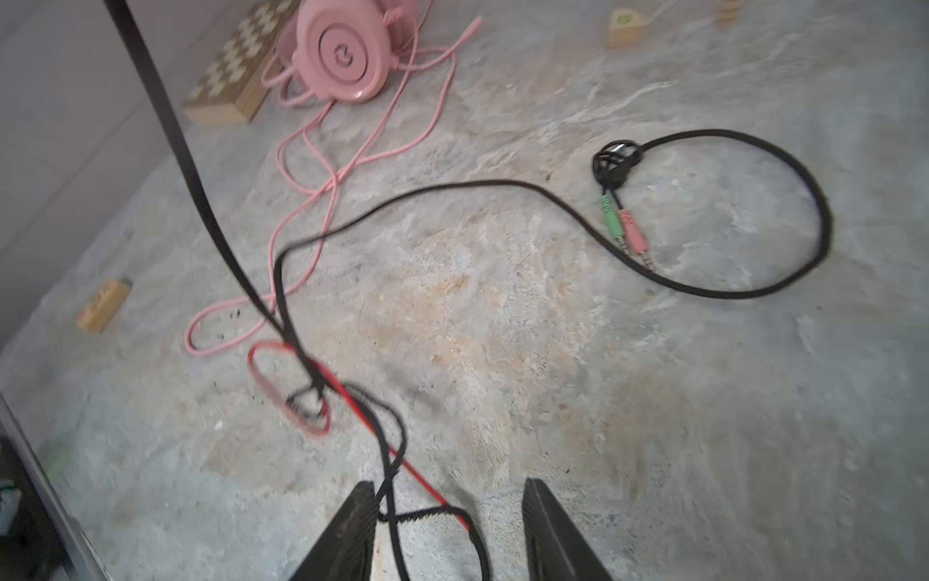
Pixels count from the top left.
[request] To set a block down between the pink plug and the pink over-ear headphones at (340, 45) in the image, which side of the pink plug should it go on, right or left?
[reply] Left
[request] Hauling the pink plug over to the pink over-ear headphones, which side of the pink plug is the leading side, right or left?
[reply] Left
[request] Would the pink plug need a longer hook than the pink over-ear headphones to pull it in to the camera?
[reply] No
[request] With y pointing up, when moving the mouse from the pink over-ear headphones to the pink plug, is the vertical offset positive or negative?
[reply] Negative
[request] With a depth crop keeping only points closer than some threshold, which of the pink over-ear headphones or the pink plug could be kept while the other is removed?
[reply] The pink plug
